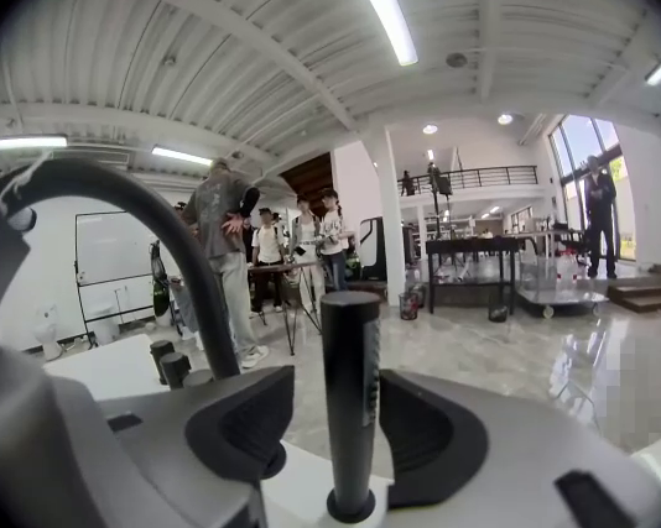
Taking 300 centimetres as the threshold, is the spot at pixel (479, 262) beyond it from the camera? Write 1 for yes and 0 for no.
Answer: 0
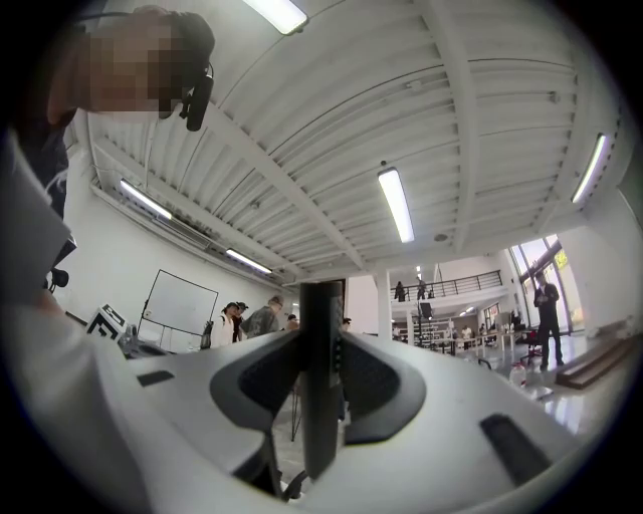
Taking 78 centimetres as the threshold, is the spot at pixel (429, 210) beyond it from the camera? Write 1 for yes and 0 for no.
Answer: 1
